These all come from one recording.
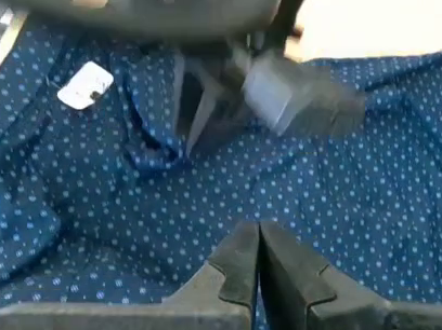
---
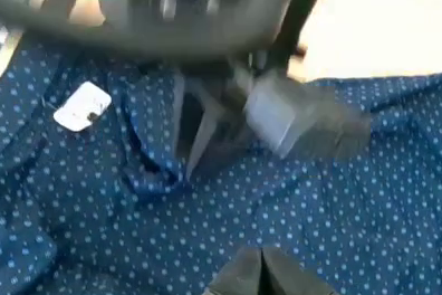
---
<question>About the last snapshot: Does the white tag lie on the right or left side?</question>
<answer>left</answer>
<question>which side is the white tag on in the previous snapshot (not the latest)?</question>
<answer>left</answer>
